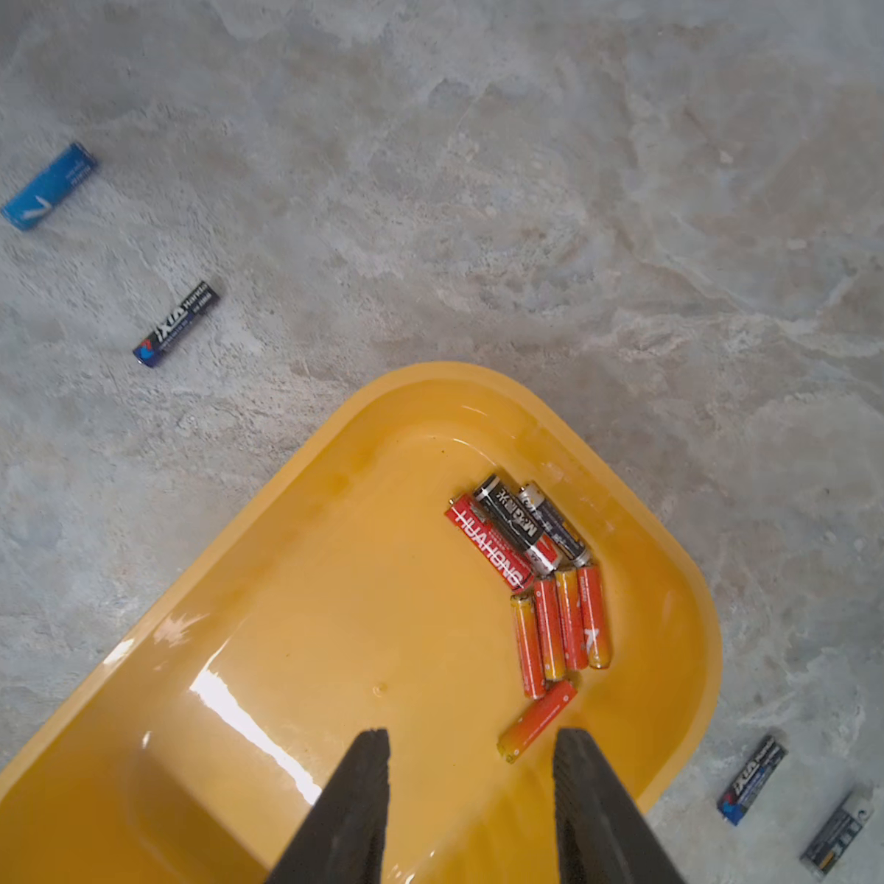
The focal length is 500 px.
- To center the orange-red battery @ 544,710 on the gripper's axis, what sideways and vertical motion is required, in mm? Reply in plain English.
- Aligning the claw with the orange-red battery @ 544,710 in the gripper frame takes 32 millimeters right and 107 millimeters down.
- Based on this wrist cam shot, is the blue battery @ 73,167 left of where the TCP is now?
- yes
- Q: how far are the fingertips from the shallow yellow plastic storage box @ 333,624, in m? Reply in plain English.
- From the end effector fingertips to the shallow yellow plastic storage box @ 333,624 it is 0.150 meters.
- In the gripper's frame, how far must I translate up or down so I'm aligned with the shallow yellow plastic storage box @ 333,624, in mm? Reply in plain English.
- The TCP, moving up or down in the gripper frame to center on the shallow yellow plastic storage box @ 333,624, needs to go 75 millimeters down.
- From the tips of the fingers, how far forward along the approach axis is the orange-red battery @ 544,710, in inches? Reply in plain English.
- In the pointing direction, the distance still to close between the jaws and the orange-red battery @ 544,710 is 3.7 inches.
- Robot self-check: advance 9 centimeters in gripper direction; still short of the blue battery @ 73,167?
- yes
